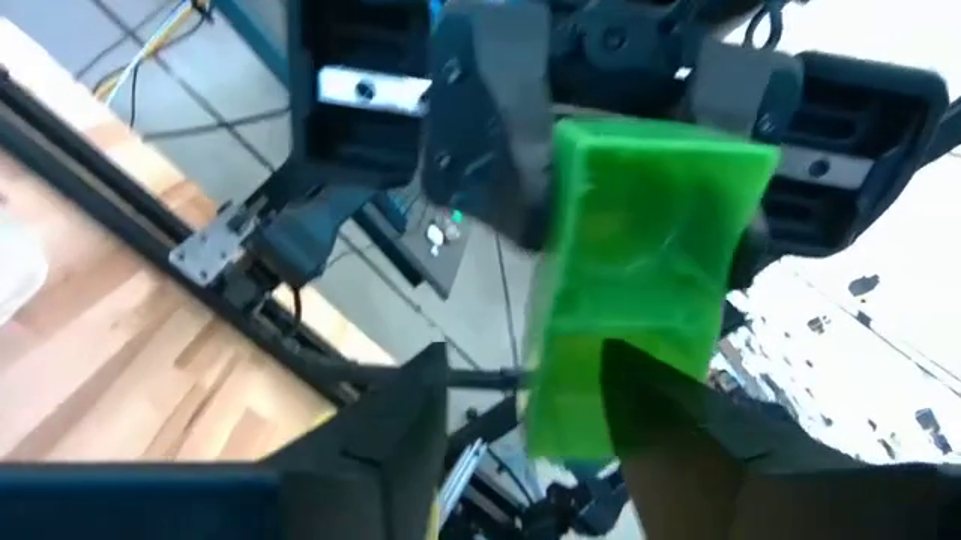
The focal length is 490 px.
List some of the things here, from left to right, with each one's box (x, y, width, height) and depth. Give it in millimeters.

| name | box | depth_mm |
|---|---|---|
| white plastic container | [0, 208, 48, 118] | 431 |
| black metal rail | [0, 72, 359, 334] | 507 |

